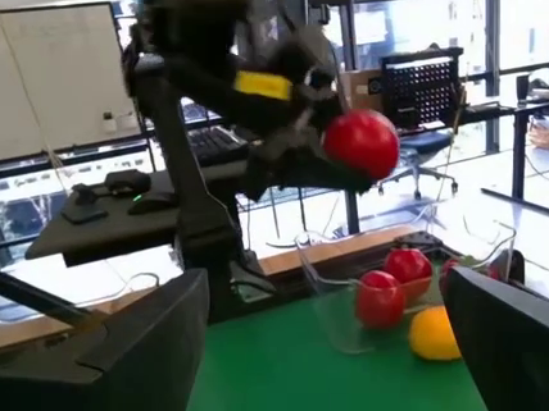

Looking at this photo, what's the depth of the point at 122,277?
80 cm.
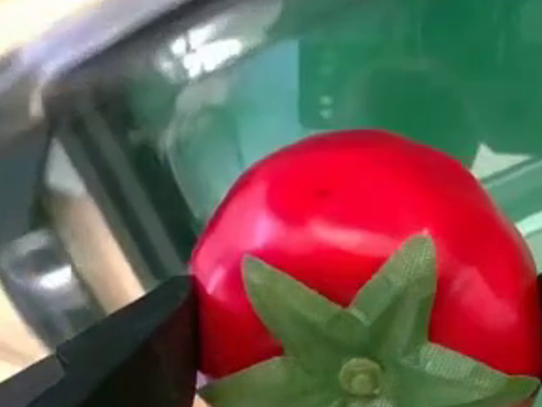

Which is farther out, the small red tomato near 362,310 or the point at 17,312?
The point at 17,312.
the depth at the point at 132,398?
8 cm.
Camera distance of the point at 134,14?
18 cm.
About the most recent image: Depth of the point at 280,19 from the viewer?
18 cm.
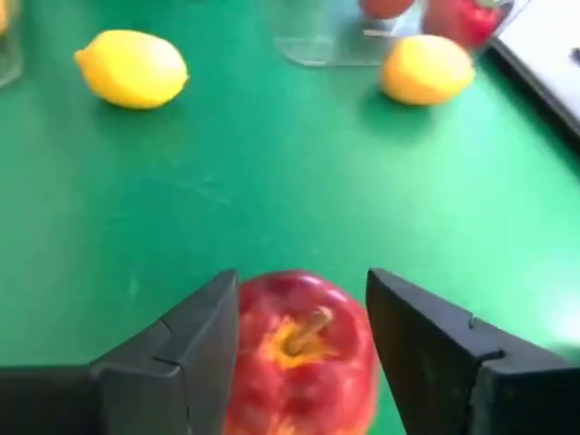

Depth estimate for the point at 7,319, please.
18 cm.
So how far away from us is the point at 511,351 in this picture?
6 cm.
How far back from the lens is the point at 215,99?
30 cm.
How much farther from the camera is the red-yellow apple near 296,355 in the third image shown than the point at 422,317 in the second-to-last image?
5 cm.
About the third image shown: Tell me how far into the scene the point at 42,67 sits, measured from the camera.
28 cm.
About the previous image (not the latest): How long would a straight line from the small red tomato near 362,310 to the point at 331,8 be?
12 cm.
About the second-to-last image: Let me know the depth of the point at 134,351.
8 cm.
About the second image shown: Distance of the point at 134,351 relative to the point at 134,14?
13 cm.
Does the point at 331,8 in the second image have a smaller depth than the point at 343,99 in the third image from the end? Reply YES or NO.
YES.
